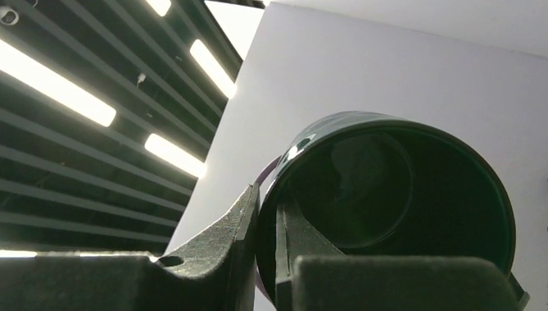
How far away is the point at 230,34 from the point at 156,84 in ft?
4.656

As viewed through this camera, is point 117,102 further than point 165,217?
No

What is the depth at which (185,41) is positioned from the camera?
265.0 cm

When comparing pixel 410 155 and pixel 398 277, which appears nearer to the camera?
pixel 398 277

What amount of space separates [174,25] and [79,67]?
72.7 cm

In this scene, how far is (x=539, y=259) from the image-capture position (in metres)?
0.674

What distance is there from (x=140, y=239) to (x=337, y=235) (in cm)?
327.2

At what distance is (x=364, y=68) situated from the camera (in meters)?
0.864

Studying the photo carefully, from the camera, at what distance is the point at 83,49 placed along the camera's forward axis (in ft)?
6.642

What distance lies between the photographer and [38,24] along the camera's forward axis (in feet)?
5.945

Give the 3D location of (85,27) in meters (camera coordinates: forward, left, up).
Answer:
(2.018, 1.071, 0.727)

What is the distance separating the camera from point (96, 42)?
6.934 ft

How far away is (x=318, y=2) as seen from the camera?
91.3 centimetres

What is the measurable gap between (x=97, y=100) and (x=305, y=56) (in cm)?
169.0

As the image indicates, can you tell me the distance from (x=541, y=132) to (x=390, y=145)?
0.734m

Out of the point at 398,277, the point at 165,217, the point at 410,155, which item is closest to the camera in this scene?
the point at 398,277

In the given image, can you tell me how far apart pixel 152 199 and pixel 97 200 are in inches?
20.10

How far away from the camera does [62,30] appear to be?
1.915 meters

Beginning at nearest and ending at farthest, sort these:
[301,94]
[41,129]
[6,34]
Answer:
[301,94] → [6,34] → [41,129]

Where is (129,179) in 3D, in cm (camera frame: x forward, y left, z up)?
(283.7, 113.8, -18.6)

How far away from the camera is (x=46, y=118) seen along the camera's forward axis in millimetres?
2106

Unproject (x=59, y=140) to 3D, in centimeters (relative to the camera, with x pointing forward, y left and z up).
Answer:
(219.1, 131.1, 9.1)

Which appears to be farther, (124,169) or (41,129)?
(124,169)
